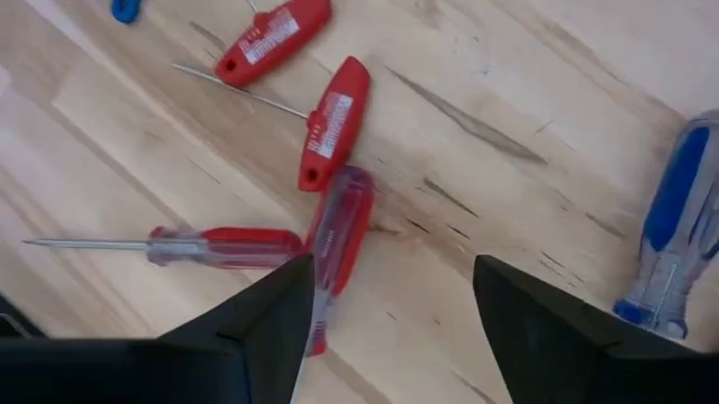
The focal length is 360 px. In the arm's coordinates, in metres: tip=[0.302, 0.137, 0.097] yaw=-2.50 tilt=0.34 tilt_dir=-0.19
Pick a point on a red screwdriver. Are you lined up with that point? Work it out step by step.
Red screwdriver: pixel (226, 247)
Where the gripper would land: (421, 218)
Error right in the picture: about -0.109 m
Error up in the picture: about -0.019 m
Picture right, in the arm's axes = (cos(yaw), sin(yaw)) = (cos(-2.50), sin(-2.50)) = (-0.801, -0.598)
Picture up, in the arm's axes = (-sin(yaw), cos(yaw)) = (0.598, -0.801)
Move = error right * picture right + error up * picture up = -0.109 * (-0.801, -0.598) + (-0.019) * (0.598, -0.801) = (0.076, 0.080) m
Target = tip + move = (0.302, 0.137) + (0.076, 0.080) = (0.378, 0.217) m
Distance to move = sqrt(0.076^2 + 0.080^2) = 0.110 m
Lined up (within 0.02 m)? 0.110 >= 0.02, so no
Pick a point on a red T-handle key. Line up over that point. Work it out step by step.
Red T-handle key: pixel (285, 27)
Where the gripper would land: (421, 218)
Error right in the picture: about -0.074 m
Error up in the picture: about 0.104 m
Picture right, in the arm's axes = (cos(yaw), sin(yaw)) = (cos(-2.50), sin(-2.50)) = (-0.801, -0.598)
Picture up, in the arm's axes = (-sin(yaw), cos(yaw)) = (0.598, -0.801)
Move = error right * picture right + error up * picture up = -0.074 * (-0.801, -0.598) + 0.104 * (0.598, -0.801) = (0.121, -0.039) m
Target = tip + move = (0.302, 0.137) + (0.121, -0.039) = (0.423, 0.098) m
Distance to move = sqrt(0.121^2 + (-0.039)^2) = 0.127 m
Lined up before the move (within 0.02 m)? 0.127 >= 0.02, so no
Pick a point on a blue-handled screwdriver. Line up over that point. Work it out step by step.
Blue-handled screwdriver: pixel (680, 235)
Where the gripper would land: (421, 218)
Error right in the picture: about 0.120 m
Error up in the picture: about -0.001 m
Picture right, in the arm's axes = (cos(yaw), sin(yaw)) = (cos(-2.50), sin(-2.50)) = (-0.801, -0.598)
Picture up, in the arm's axes = (-sin(yaw), cos(yaw)) = (0.598, -0.801)
Move = error right * picture right + error up * picture up = 0.120 * (-0.801, -0.598) + (-0.001) * (0.598, -0.801) = (-0.097, -0.071) m
Target = tip + move = (0.302, 0.137) + (-0.097, -0.071) = (0.205, 0.066) m
Distance to move = sqrt((-0.097)^2 + (-0.071)^2) = 0.120 m
Lined up before the move (within 0.02 m)? 0.120 >= 0.02, so no
